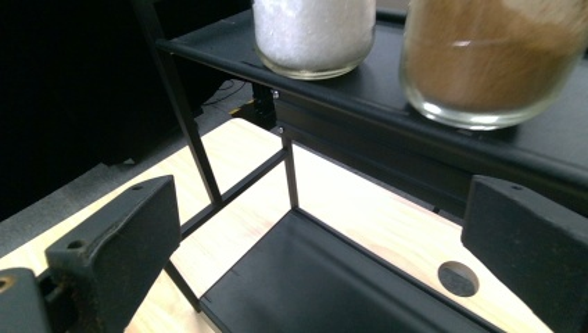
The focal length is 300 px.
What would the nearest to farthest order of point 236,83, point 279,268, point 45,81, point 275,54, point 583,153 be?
point 583,153
point 275,54
point 279,268
point 45,81
point 236,83

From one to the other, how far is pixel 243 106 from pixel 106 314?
1785 mm

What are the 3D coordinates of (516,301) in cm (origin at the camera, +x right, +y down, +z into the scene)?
(26.1, 15.9, 35.0)

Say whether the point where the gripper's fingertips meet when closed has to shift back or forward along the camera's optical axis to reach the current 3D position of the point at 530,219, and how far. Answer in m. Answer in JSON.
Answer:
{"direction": "back", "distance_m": 0.041}

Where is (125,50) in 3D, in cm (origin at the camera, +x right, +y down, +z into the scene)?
(-63.4, -43.6, 113.1)

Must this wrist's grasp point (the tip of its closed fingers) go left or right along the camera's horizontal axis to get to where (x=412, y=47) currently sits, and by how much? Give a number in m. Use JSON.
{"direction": "right", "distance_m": 0.037}

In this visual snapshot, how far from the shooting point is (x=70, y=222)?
1.536ft

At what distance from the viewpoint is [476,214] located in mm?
89

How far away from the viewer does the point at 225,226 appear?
44.8 cm

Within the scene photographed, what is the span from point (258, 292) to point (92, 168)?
131.4cm

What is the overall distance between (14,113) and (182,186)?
0.862 meters

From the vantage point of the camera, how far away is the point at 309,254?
0.393 m

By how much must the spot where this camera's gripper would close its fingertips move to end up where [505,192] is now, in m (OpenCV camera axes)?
(0.047, 0.000, -0.034)

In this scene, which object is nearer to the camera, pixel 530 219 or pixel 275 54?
pixel 530 219

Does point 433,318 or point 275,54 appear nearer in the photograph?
point 275,54

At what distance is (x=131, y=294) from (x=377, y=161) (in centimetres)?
23.9

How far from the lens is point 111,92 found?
1152mm

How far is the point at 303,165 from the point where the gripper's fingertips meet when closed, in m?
0.429

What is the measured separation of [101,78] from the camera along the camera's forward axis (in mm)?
1106

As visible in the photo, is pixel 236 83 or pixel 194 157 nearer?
pixel 194 157

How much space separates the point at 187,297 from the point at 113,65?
1.097m

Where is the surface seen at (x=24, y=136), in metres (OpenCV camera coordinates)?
(-0.909, -0.100, 1.011)

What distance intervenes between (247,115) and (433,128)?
1661 mm

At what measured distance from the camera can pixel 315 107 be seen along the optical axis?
29.1cm

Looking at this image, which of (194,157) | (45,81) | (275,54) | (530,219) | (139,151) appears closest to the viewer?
(530,219)

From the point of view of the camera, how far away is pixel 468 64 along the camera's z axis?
10.0cm

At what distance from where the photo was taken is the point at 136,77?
3.961ft
